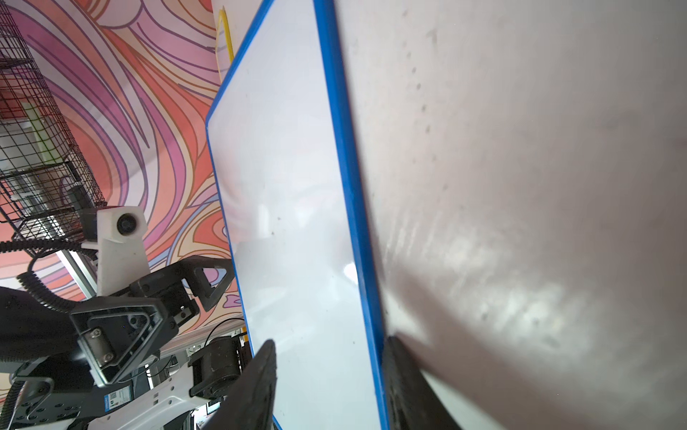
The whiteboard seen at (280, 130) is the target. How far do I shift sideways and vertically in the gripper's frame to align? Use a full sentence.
The alignment correction needed for the whiteboard seen at (280, 130) in the end effector's frame is 29 mm to the left and 68 mm up.
